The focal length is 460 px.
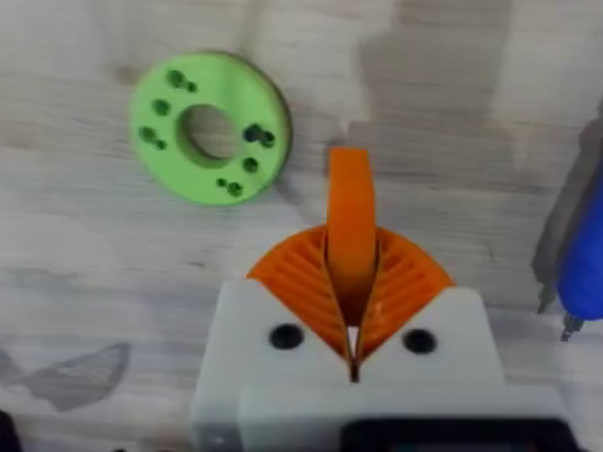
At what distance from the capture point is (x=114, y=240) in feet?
1.09

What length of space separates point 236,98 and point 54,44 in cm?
11.3

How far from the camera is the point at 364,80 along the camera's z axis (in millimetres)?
260

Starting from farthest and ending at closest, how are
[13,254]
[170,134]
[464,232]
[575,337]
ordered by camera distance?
[13,254] → [575,337] → [464,232] → [170,134]

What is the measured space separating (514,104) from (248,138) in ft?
0.50

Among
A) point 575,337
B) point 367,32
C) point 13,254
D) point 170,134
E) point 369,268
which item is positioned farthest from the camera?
point 13,254

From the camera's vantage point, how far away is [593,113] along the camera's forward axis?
251 millimetres

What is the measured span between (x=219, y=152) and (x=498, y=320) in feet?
0.74

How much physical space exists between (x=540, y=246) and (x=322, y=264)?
0.620 feet

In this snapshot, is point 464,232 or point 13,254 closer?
point 464,232

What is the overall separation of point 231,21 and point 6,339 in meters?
0.31

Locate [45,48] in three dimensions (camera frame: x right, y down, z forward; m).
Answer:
(-0.146, -0.103, 0.277)

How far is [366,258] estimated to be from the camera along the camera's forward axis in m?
0.18

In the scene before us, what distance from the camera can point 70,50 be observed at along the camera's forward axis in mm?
275

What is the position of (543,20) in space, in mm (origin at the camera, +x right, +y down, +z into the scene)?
(129, -110, 232)

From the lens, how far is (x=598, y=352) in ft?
1.05

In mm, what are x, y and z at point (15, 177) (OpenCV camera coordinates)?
(-188, -32, 321)

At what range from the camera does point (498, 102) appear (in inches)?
10.04

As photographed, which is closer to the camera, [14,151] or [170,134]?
[170,134]

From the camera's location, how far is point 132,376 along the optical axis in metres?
0.39

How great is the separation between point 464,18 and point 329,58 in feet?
0.25

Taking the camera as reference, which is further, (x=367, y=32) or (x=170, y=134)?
(x=170, y=134)

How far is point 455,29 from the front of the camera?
0.789ft
